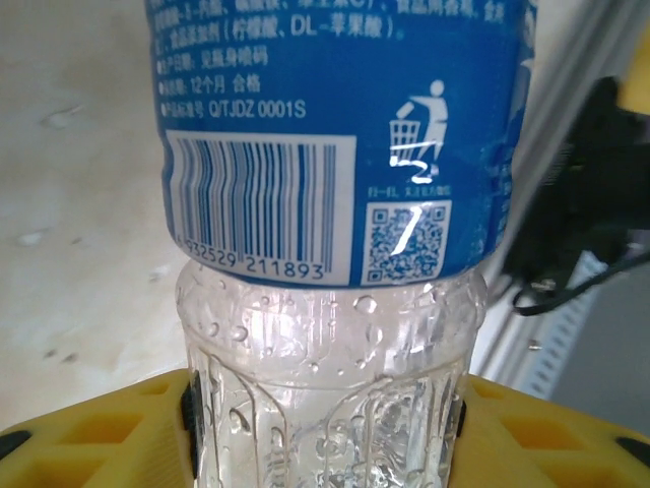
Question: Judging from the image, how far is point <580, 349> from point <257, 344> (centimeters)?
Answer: It comes to 38.6 cm.

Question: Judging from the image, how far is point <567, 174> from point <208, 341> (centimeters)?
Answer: It comes to 33.1 cm.

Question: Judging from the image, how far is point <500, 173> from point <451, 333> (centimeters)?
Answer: It comes to 2.7 cm.

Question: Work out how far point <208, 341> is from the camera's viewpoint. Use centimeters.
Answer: I'd estimate 6.8 cm.

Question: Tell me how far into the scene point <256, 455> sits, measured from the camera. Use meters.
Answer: About 0.066 m from the camera.

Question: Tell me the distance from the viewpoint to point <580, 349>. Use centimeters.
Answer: It's 35.2 cm away.

